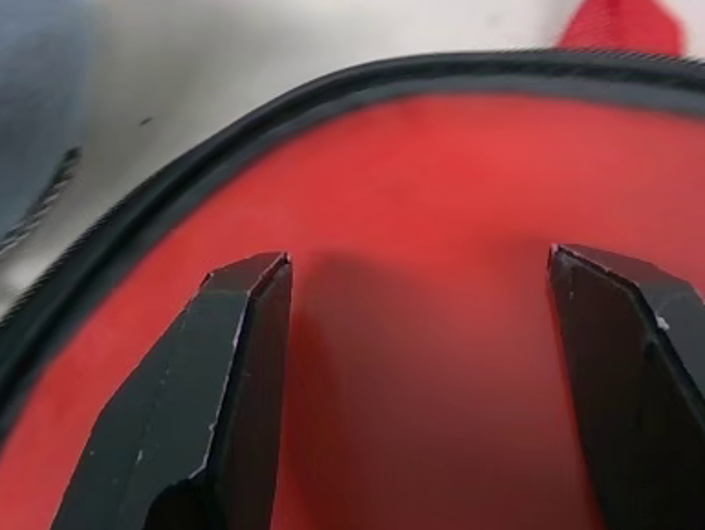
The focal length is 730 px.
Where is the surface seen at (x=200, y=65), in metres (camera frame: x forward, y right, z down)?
(0.154, -0.033, -0.044)

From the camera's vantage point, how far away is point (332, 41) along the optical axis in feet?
0.498

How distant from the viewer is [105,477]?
0.062 m

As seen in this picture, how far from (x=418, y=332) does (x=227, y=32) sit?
0.088 m

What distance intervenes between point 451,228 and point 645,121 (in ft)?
0.131

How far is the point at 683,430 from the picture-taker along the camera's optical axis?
0.069 metres

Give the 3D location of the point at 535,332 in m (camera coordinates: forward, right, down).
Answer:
(0.105, 0.026, 0.010)

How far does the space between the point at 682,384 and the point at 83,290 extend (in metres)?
0.087

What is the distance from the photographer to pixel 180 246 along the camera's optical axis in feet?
0.389

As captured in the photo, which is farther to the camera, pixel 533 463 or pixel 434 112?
pixel 434 112

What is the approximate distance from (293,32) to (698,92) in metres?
0.082

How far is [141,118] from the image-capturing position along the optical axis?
0.489 ft

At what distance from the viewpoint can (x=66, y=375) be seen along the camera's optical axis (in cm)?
10.9

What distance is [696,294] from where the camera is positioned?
0.259ft

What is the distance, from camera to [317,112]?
130 mm

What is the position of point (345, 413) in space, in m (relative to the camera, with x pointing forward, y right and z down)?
(0.101, -0.001, 0.020)

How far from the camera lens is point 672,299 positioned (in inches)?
3.08

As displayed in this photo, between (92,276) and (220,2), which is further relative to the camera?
(220,2)

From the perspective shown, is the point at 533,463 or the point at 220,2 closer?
the point at 533,463

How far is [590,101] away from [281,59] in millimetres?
65
